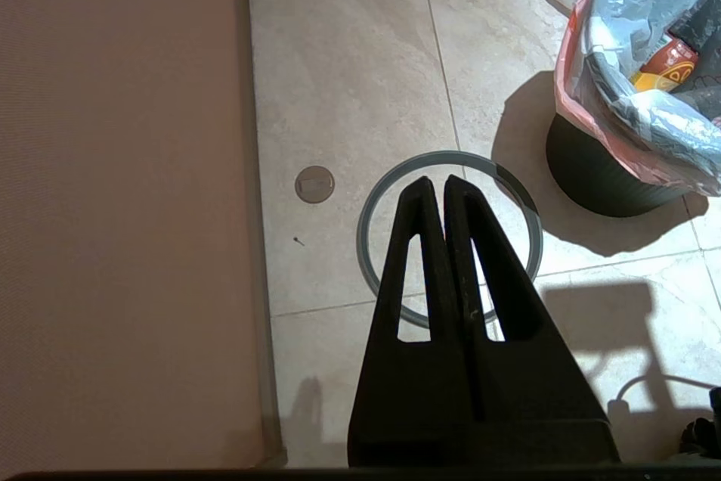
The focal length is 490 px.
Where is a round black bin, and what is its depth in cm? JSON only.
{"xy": [592, 177], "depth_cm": 62.9}
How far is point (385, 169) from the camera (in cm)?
72.8
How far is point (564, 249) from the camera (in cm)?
68.2
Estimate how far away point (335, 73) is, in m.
0.781
